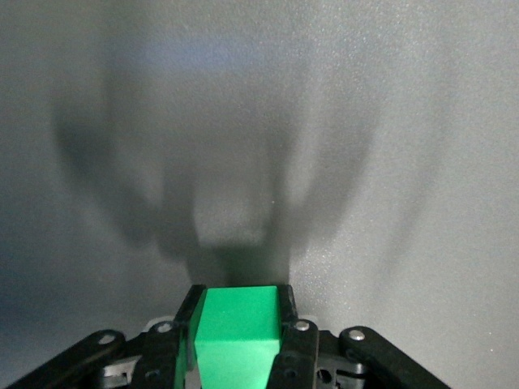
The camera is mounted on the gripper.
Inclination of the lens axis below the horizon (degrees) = 70
